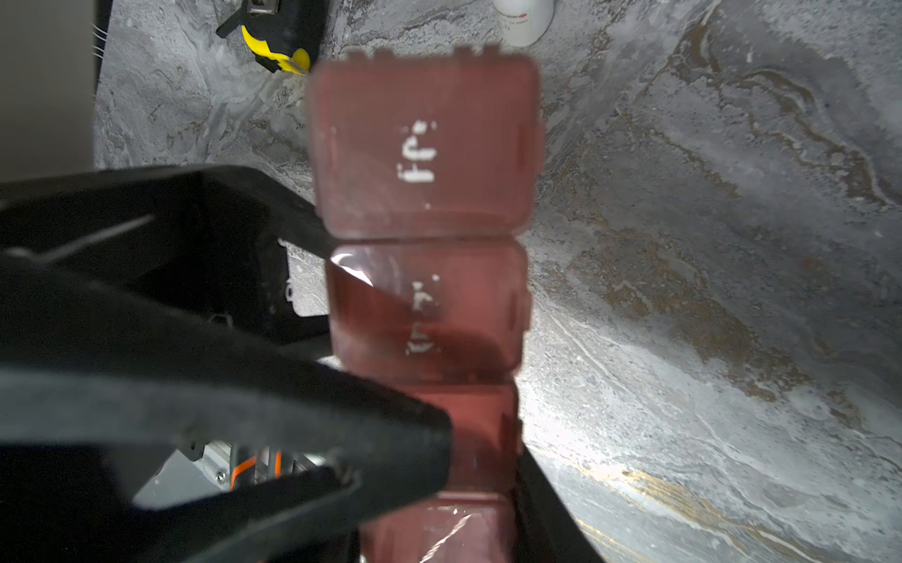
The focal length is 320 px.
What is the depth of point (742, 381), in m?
0.169
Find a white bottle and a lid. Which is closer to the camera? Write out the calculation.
White bottle: pixel (524, 19), depth ≈ 18.8 cm
Lid: pixel (484, 437), depth ≈ 6.8 cm
Comparison: 6.8 < 18.8
Closer: lid
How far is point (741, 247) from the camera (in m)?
0.169
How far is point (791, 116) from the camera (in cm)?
16.2
